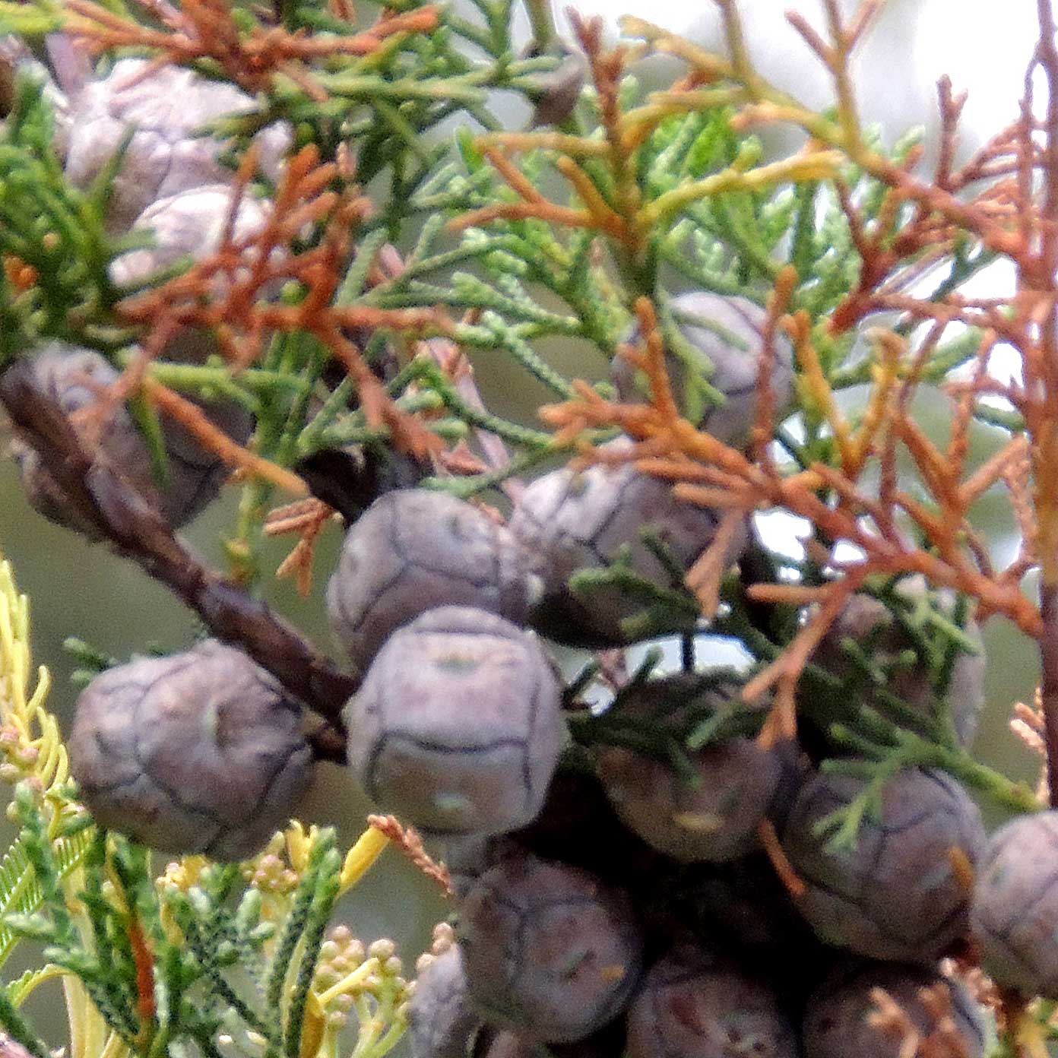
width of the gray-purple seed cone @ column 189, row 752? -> 1.2 cm
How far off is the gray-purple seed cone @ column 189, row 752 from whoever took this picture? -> 9.9 cm
